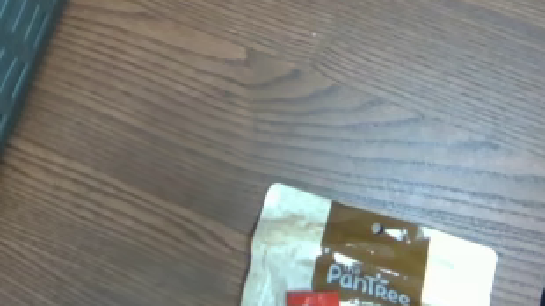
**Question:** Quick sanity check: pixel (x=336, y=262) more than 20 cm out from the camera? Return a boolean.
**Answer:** True

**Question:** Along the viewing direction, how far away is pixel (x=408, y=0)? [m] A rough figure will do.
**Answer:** 0.42

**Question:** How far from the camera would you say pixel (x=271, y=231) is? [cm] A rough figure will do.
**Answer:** 39

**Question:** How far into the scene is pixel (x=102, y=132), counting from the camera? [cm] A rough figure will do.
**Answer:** 41

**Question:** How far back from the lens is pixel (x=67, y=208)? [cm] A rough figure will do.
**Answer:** 40

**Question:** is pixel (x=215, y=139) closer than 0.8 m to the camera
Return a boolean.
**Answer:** True

